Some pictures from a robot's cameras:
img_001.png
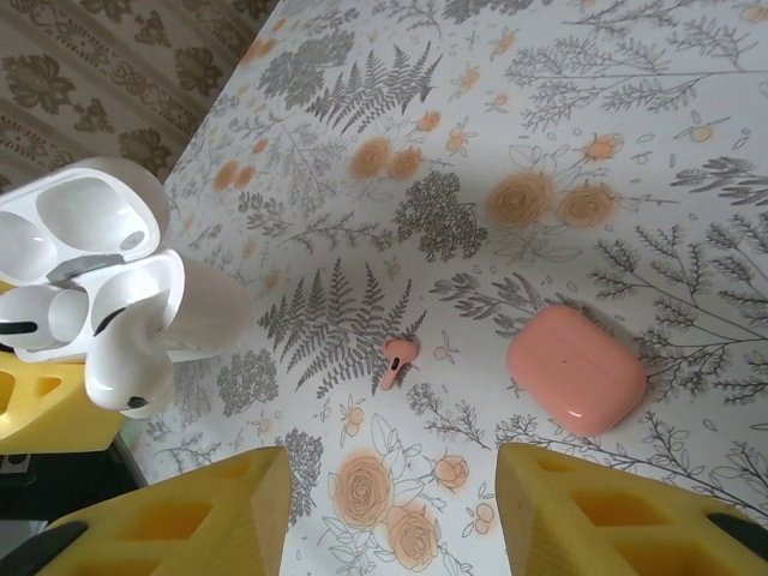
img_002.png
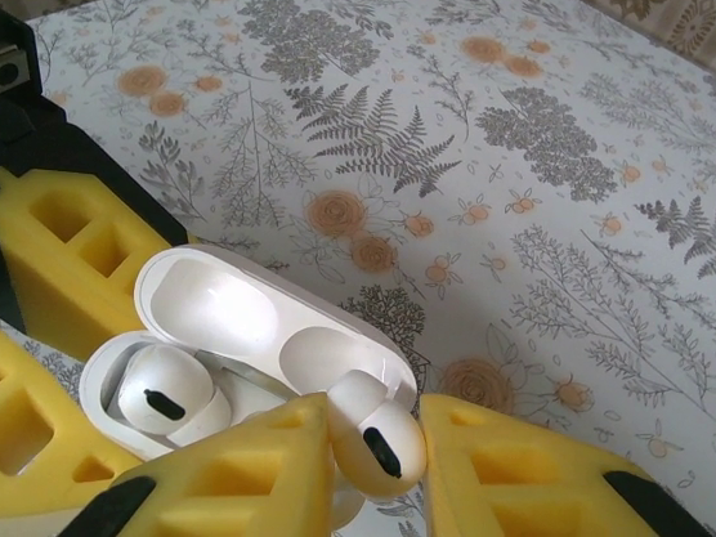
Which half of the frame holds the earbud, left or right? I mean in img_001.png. Left
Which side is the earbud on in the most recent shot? Left
